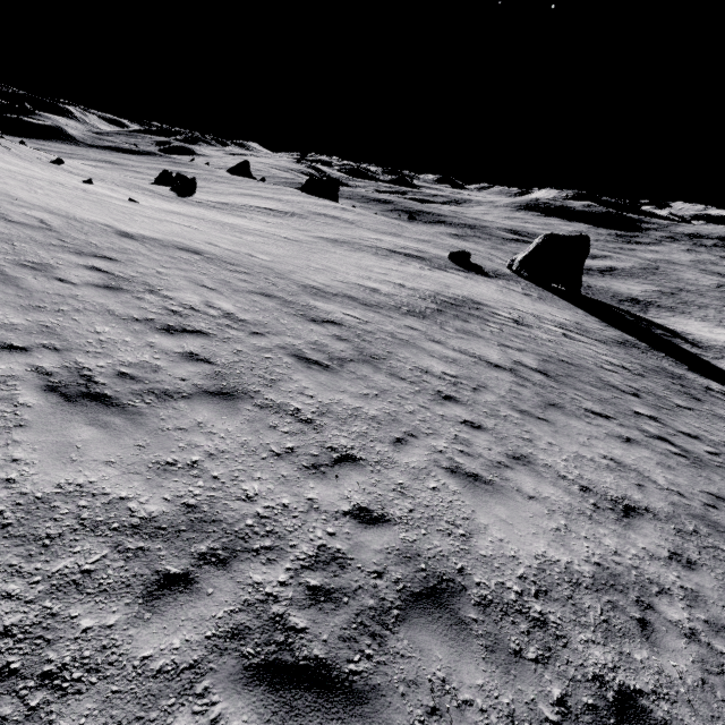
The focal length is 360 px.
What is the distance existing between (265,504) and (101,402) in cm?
259

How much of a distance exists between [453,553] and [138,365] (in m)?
5.48

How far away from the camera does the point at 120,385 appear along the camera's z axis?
17.1ft

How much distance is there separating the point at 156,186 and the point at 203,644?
52.6 m

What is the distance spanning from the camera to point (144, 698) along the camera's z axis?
260 centimetres

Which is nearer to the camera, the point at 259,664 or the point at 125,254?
the point at 259,664

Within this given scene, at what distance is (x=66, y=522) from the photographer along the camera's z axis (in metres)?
3.35

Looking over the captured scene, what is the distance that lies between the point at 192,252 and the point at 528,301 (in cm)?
2532

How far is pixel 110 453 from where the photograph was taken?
13.6 ft

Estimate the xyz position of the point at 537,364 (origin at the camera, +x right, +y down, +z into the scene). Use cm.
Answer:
(674, 7, 1395)

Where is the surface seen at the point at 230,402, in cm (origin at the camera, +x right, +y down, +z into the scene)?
(-212, 65, 584)

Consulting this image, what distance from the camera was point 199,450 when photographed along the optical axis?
4.74 meters

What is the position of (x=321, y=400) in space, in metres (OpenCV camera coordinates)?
(-0.78, 0.72, 6.86)

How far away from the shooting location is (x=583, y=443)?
920 cm

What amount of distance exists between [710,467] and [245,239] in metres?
21.5

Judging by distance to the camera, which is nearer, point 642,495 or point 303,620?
point 303,620

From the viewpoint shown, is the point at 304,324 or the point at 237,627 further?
the point at 304,324

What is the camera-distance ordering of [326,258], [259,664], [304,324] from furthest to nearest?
[326,258]
[304,324]
[259,664]

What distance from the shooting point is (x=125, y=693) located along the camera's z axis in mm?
2582

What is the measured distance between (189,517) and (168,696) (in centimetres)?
151

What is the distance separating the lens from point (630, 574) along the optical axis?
5.61m

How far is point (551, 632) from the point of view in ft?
14.1

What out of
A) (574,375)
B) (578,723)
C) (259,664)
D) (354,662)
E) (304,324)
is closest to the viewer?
(259,664)
